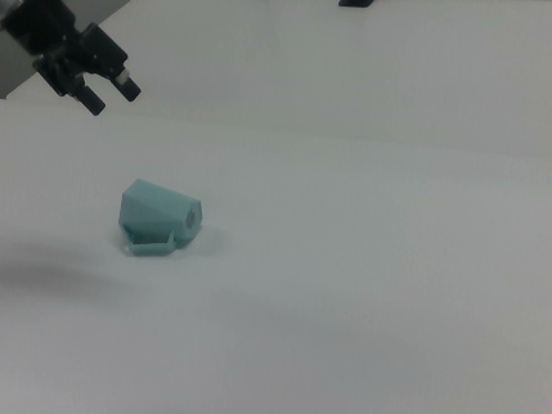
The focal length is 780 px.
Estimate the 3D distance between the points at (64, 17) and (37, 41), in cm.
4.4
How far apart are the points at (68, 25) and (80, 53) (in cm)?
3.6
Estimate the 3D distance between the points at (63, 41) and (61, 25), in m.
0.021
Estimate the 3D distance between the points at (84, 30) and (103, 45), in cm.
2.8
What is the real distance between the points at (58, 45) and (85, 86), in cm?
8.9
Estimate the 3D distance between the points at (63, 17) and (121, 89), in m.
0.109
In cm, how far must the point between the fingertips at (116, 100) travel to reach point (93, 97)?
4.6
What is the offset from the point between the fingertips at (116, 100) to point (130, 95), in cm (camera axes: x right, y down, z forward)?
2.4, -0.2, -4.2
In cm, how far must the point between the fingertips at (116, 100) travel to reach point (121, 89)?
5.2
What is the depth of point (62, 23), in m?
0.933
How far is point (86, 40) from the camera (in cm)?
91.5
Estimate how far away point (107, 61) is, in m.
0.926
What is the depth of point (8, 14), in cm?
92.4
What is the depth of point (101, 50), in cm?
92.3
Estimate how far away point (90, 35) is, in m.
0.919
